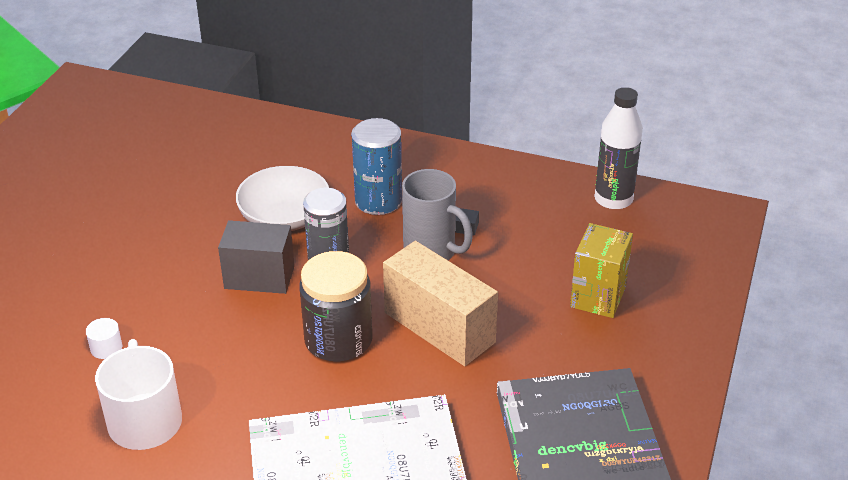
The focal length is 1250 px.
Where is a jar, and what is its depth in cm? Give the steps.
Pixel: (336, 306)
Edges: (333, 251), (338, 360)
Apparent size = √((338 − 333)² + (360 − 251)²) = 109 px
Real size ≈ 13.1 cm
Depth = focal length × real size ÷ apparent size = 1250 × 13.1 ÷ 109 = 150.2 cm
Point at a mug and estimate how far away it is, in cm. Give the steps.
Pixel: (433, 215)
Edges: (403, 215), (465, 214)
Apparent size = √((465 − 403)² + (215 − 214)²) = 62 px
Real size ≈ 8.1 cm
Depth = focal length × real size ÷ apparent size = 1250 × 8.1 ÷ 62 = 163.3 cm
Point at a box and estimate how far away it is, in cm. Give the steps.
Pixel: (440, 302)
Edges: (383, 263), (495, 338)
Apparent size = √((495 − 383)² + (338 − 263)²) = 135 px
Real size ≈ 16.2 cm
Depth = focal length × real size ÷ apparent size = 1250 × 16.2 ÷ 135 = 150.0 cm
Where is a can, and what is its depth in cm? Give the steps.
Pixel: (377, 166)
Edges: (377, 118), (377, 214)
Apparent size = 214 − 118 = 96 px
Real size ≈ 13.2 cm
Depth = focal length × real size ÷ apparent size = 1250 × 13.2 ÷ 96 = 171.9 cm
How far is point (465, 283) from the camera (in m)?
1.496
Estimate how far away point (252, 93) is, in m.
2.605
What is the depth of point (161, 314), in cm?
158.1
